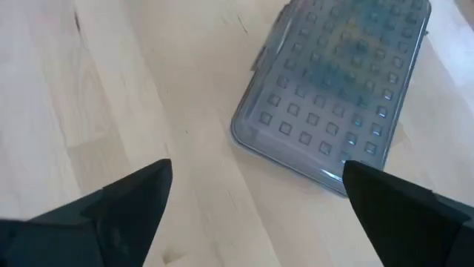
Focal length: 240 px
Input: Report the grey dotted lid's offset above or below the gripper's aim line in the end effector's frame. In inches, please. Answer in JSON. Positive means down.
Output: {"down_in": -1.7}
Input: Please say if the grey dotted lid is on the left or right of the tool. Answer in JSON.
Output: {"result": "right"}
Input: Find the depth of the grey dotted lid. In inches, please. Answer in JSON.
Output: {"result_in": 8.2}
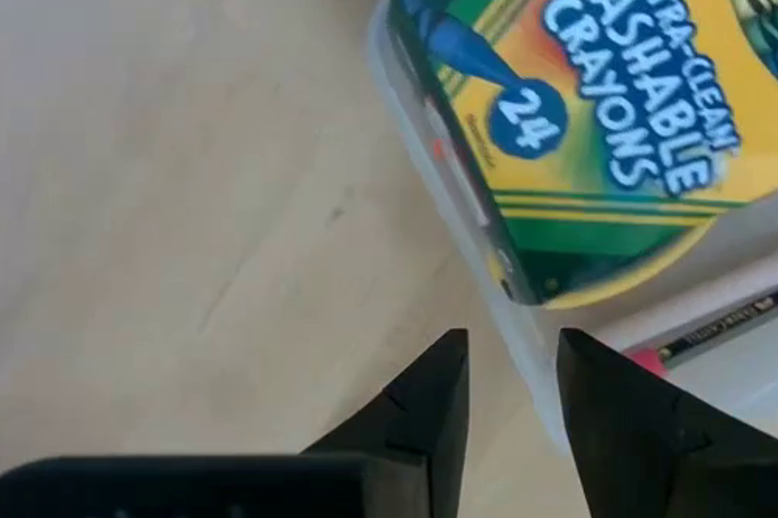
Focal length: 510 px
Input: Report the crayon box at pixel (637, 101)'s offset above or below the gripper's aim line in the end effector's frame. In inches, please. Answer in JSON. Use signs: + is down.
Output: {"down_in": -2.1}
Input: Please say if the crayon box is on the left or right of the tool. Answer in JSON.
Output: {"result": "right"}
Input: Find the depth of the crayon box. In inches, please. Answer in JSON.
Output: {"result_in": 4.0}
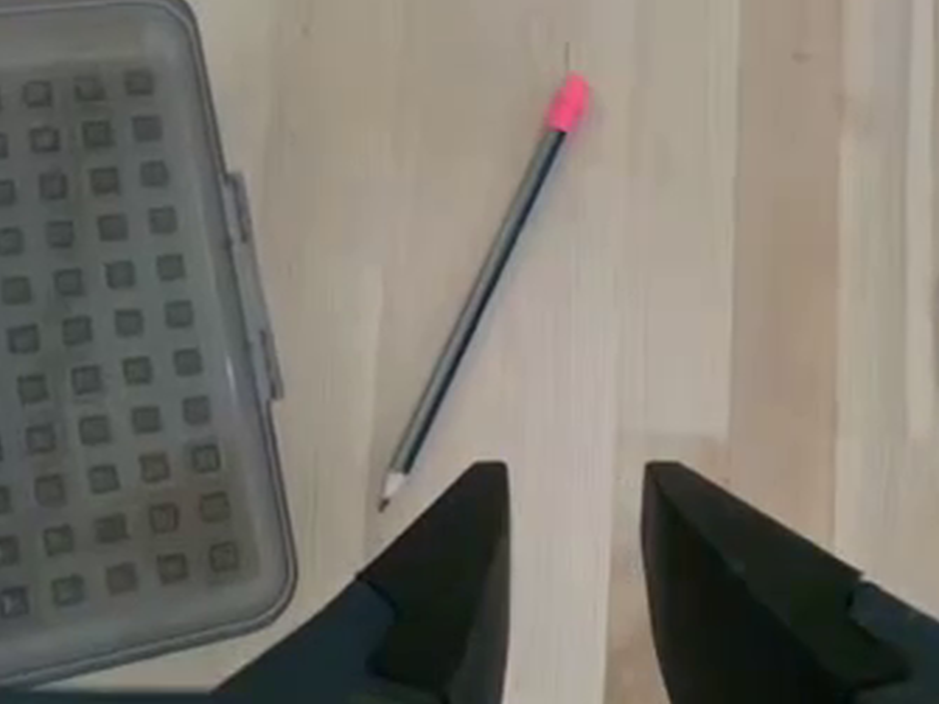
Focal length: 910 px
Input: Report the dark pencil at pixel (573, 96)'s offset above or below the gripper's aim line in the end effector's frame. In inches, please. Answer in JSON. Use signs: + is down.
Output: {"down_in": -1.2}
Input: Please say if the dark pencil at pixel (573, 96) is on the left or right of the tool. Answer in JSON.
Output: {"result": "right"}
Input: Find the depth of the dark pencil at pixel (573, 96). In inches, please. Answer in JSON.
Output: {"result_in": 14.0}
